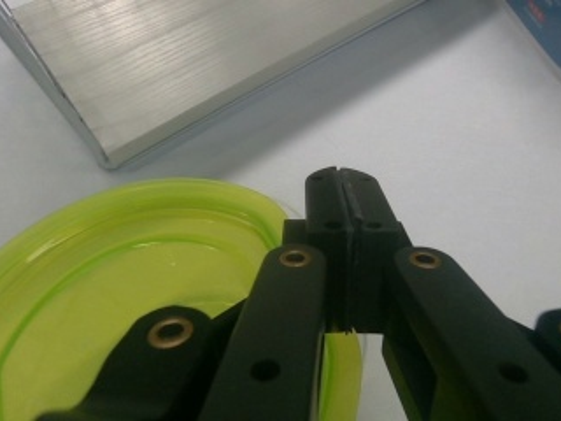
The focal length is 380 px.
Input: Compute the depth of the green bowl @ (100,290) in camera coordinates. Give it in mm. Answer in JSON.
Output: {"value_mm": 160}
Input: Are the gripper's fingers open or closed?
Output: Closed together.
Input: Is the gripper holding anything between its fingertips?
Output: No, nothing visible.
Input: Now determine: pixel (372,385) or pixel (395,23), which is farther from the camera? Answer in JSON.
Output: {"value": "pixel (395,23)"}
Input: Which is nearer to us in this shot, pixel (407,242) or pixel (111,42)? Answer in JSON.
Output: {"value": "pixel (407,242)"}
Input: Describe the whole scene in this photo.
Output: A black gripper reaches in from the bottom over a pale white surface. A shiny, translucent yellow-green round dish or lid lies at the lower left, partly behind the gripper. At the top is a flat, silvery-grey object with a straight raised edge, and a bit of something blue shows in the top right corner.
